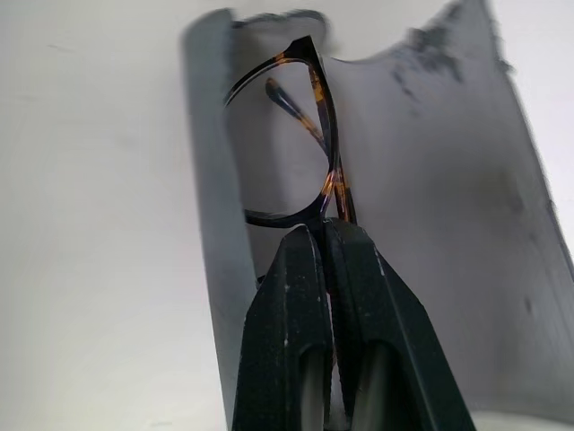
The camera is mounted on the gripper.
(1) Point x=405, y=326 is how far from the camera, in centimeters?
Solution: 6.0
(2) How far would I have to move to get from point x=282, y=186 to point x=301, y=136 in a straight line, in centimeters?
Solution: 2.2
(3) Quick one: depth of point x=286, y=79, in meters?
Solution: 0.137
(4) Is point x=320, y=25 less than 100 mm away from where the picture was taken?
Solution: Nope.
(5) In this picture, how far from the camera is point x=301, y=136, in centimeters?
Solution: 13.4
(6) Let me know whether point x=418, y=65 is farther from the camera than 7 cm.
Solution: Yep.
